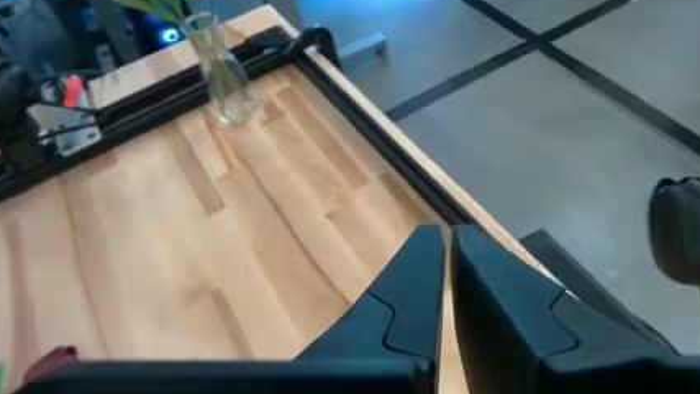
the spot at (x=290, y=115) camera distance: 72.5 centimeters
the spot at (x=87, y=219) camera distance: 67.4 centimeters
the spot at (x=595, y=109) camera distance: 174.5 centimeters
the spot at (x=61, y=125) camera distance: 75.6 centimeters
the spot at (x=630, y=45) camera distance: 190.8 centimeters
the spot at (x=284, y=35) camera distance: 81.0 centimeters
